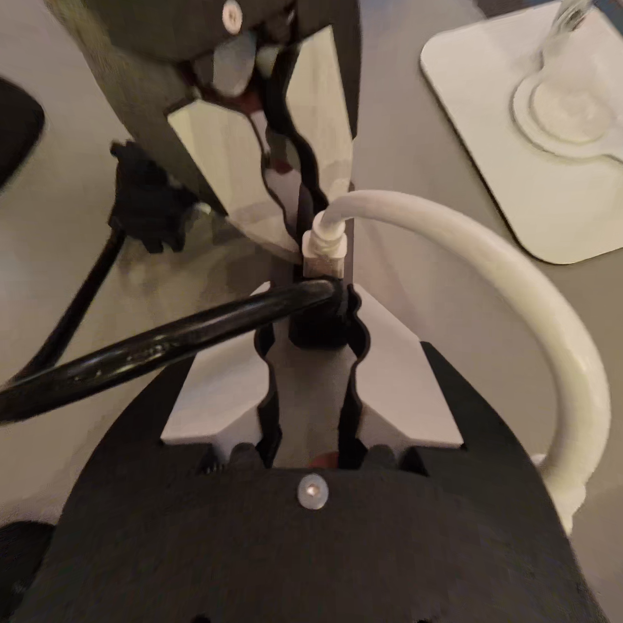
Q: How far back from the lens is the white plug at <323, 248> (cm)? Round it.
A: 12 cm.
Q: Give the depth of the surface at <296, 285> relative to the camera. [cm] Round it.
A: About 8 cm from the camera.
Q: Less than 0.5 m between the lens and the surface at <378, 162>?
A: yes
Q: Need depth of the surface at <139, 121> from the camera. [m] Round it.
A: Maybe 0.09 m.
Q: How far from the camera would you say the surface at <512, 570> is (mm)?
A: That's 41 mm.
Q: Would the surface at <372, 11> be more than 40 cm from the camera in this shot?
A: no
